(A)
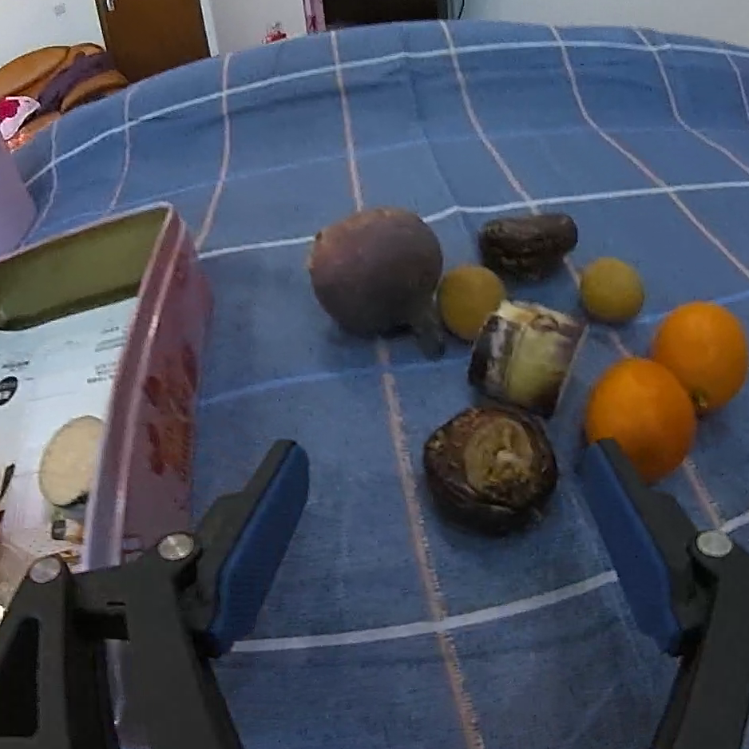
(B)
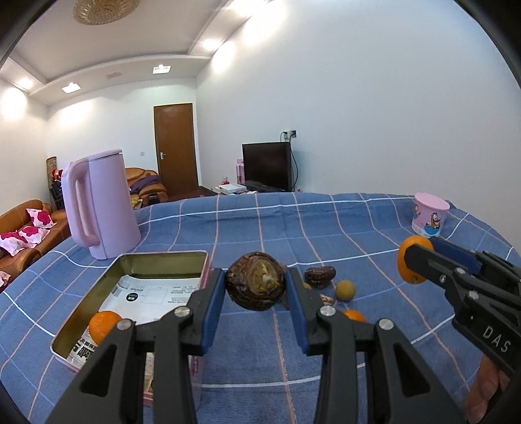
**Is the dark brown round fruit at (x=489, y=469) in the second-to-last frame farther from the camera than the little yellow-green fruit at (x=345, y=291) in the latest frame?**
Nope

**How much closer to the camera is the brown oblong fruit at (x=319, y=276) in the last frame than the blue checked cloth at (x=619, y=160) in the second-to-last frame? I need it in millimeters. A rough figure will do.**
51 millimeters

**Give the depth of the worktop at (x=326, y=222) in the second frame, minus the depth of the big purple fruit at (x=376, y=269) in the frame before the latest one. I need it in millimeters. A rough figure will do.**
254 millimeters

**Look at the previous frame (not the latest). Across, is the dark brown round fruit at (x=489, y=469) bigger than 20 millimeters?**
Yep

